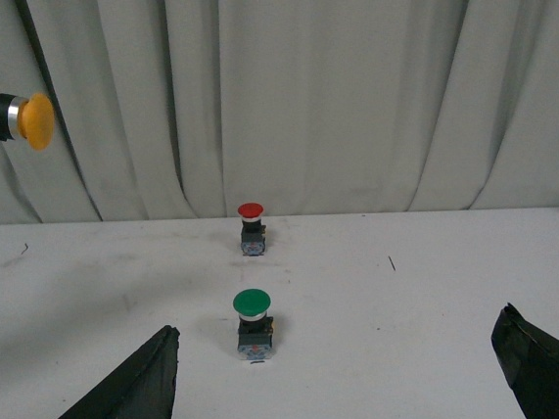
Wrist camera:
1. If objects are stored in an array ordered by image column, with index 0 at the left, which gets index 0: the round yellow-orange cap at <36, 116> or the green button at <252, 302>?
the round yellow-orange cap
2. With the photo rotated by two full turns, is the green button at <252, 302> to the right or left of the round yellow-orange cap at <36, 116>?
right
